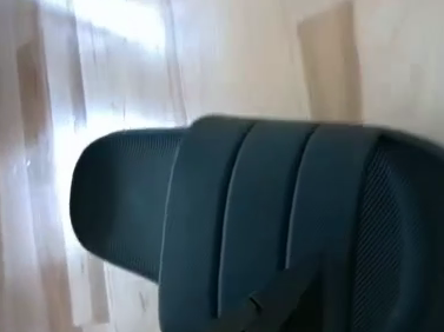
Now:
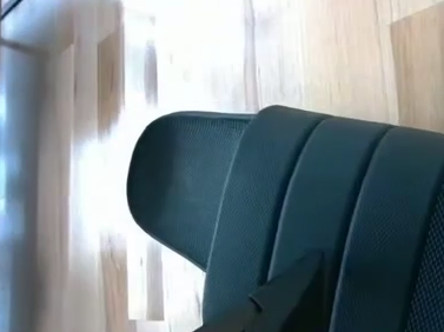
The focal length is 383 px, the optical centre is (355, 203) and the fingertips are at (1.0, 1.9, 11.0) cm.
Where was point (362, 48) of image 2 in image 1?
[274, 47]
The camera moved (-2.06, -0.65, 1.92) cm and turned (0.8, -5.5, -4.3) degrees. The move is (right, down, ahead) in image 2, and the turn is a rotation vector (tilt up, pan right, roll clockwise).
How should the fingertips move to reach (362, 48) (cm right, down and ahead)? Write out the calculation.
Same point in image 1: (274, 47)
Lens distortion: small
With the camera's turn undone = (274, 47) rotated by (-0.8, 5.5, 4.3) degrees = (323, 51)
Shift in x = 323 - 362 = -39 px
Pixels from centre = 323 - 355 = -32 px
Depth = (focal length * move right - pixels from centre * move ahead) / shift = (383 * (-2.06) - (-32) * 1.92) / (-39) = (-788.98 - (-61.44)) / (-39) = -727.54 / (-39) = 18.7 cm
Right of the camera = (x - centre x) * depth / focal length = (362 - 355) * 18.7 / 383 = 0.3 cm
Down from the camera = (y - centre y) * depth / focal length = (48 - 203) * 18.7 / 383 = -7.6 cm
From the fingertips = (right, down, depth) - fingertips = (0.3, -7.6, 18.7) - (1.0, 1.9, 11.0) = (-0.7, -9.5, 7.7) cm
Between the fingers? no
